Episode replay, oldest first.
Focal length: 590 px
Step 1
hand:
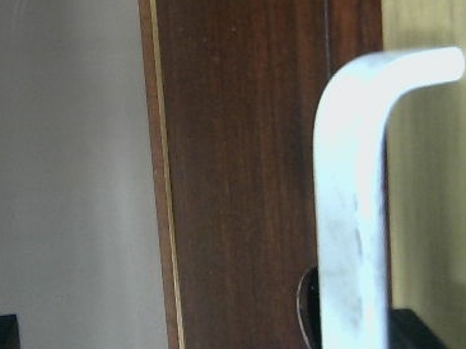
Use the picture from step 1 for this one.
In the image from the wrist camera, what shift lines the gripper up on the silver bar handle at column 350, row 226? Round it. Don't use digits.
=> Three centimetres to the right, four centimetres up.
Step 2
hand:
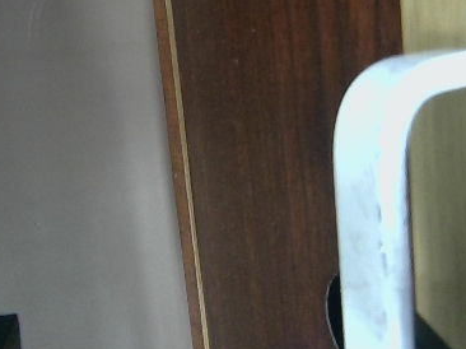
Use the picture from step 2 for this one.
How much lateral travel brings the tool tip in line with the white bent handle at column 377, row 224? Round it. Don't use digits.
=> Three centimetres to the right.
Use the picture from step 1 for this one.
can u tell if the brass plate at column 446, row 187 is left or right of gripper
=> Right.
